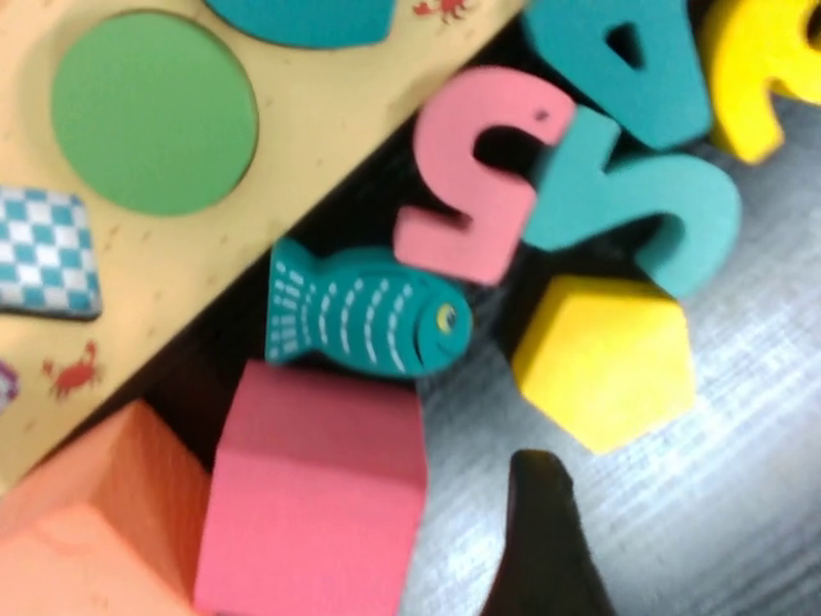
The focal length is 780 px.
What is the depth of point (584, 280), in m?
0.156
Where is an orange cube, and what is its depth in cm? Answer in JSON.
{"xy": [78, 539], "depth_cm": 13.6}
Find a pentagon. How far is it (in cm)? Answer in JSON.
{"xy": [603, 362], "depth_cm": 15.3}
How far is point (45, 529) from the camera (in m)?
0.135
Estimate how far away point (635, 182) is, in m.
0.142
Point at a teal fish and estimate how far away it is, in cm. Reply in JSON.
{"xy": [364, 312], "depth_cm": 14.8}
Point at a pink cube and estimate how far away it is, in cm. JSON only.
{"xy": [313, 494], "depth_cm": 13.4}
